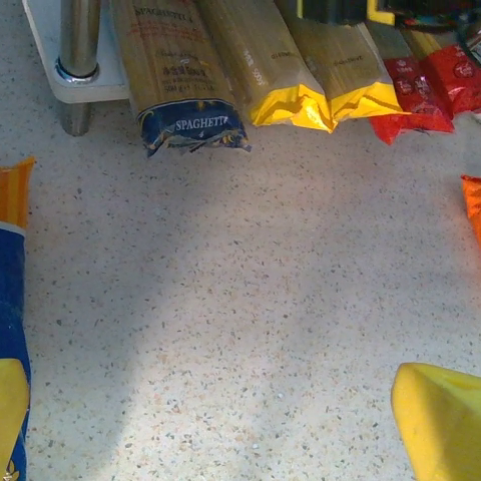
> Suppose a robot labels objects in order along a horizontal pass, and the dark blue pack at (182, 100) gets a later label than the red packs at (413, 90). Did it start at the right or left?
Right.
> Moving the red packs at (413, 90) away from the photo's centre by pulling: which side is the puller on, left or right?
Right.
